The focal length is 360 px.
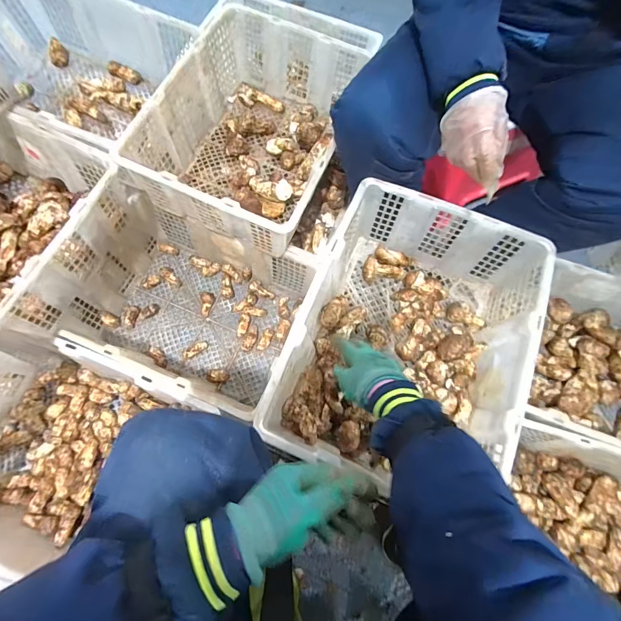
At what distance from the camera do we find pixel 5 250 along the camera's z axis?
0.642m

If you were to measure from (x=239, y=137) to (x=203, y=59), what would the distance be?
15.4cm

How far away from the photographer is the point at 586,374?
2.567ft

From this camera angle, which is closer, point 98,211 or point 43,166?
point 98,211

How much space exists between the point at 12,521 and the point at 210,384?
437 millimetres

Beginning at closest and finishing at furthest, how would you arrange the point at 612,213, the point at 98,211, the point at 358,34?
the point at 612,213, the point at 98,211, the point at 358,34

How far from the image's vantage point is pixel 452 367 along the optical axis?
62.5 centimetres

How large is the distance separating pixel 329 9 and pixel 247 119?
2.533ft

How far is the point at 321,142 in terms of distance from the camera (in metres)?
0.802

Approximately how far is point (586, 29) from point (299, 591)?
3.513 ft

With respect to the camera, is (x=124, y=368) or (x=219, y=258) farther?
(x=219, y=258)

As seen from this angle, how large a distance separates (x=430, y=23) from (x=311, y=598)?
0.997 metres

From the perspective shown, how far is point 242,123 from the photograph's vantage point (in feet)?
2.620

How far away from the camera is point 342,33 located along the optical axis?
1.010 metres

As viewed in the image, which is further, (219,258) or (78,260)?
(219,258)

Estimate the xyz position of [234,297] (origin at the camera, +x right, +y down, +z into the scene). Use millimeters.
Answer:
(-187, -32, 889)

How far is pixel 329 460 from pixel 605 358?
0.745m

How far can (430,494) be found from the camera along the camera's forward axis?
33.0cm

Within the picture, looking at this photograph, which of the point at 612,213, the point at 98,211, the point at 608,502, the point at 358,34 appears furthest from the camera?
the point at 358,34

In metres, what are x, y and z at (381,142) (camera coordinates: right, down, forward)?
(0.108, -0.255, 0.545)

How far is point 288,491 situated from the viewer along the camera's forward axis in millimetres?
319

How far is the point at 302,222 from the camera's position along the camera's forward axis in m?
0.870

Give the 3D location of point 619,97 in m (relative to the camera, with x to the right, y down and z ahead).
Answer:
(0.499, -0.344, 0.580)
